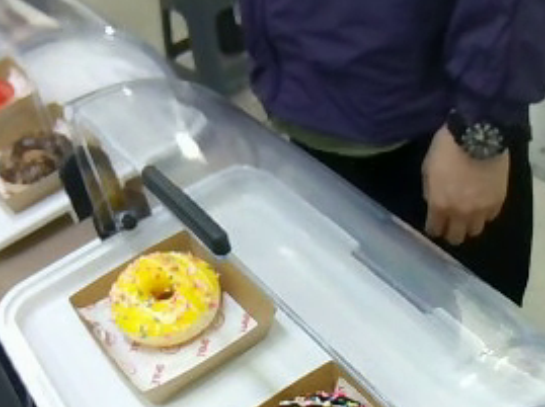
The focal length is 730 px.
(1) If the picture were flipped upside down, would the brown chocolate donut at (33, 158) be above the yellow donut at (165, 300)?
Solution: no
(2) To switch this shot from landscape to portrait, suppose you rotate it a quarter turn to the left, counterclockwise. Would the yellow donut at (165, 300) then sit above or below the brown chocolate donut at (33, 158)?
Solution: above
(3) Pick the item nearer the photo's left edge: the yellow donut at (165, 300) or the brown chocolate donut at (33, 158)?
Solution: the brown chocolate donut
